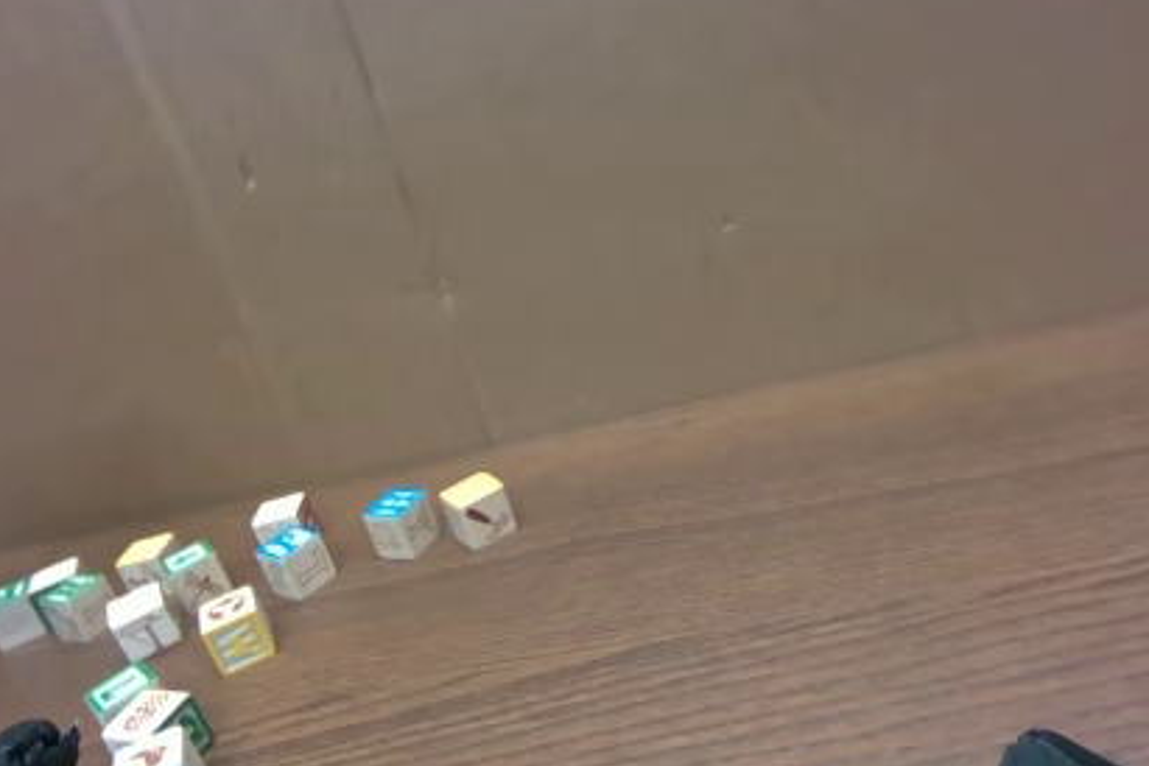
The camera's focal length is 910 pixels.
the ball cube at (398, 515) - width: 40 millimetres
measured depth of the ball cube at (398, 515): 527 millimetres
